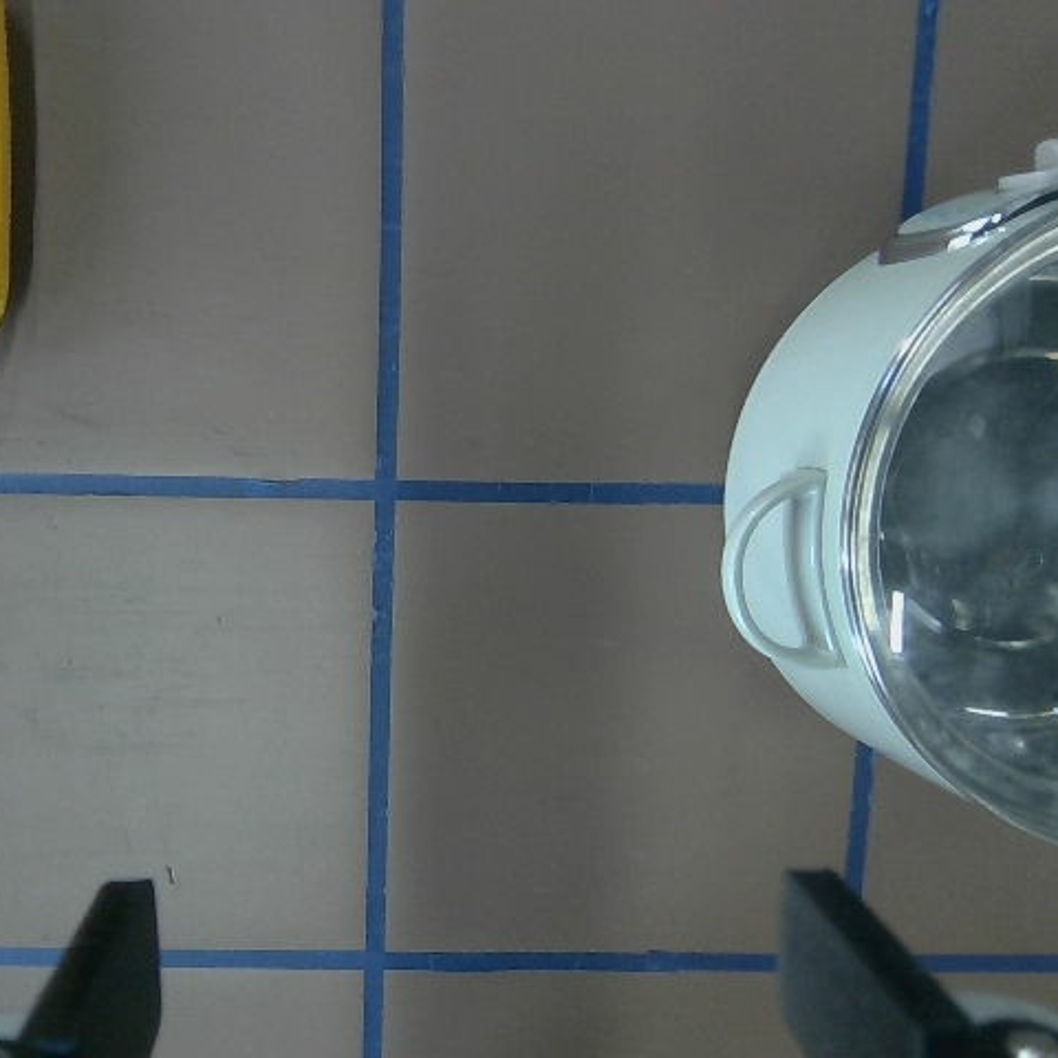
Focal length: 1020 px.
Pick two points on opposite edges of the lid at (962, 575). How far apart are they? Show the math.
Physical span ≈ 18.2 cm
Opposite edges: (962, 278), (962, 790)
Apparent span = 790 - 278 = 512 px
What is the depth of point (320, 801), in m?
0.50
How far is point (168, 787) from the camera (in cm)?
50.0
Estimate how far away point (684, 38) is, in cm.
46.0
